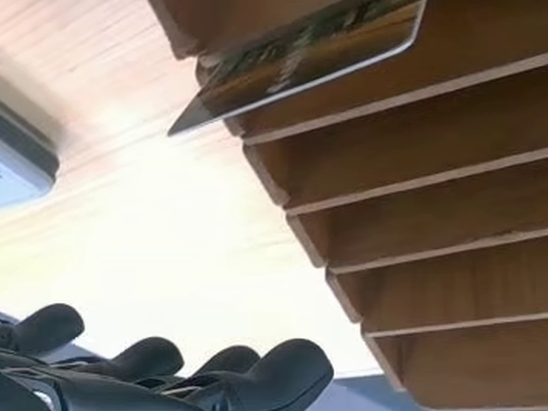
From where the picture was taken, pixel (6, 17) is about 0.274m away.
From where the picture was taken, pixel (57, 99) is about 0.322m away.
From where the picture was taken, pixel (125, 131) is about 0.345m away.
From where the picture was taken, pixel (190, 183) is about 0.389m away.
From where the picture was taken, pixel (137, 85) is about 0.313m away.
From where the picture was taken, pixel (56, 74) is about 0.306m away.
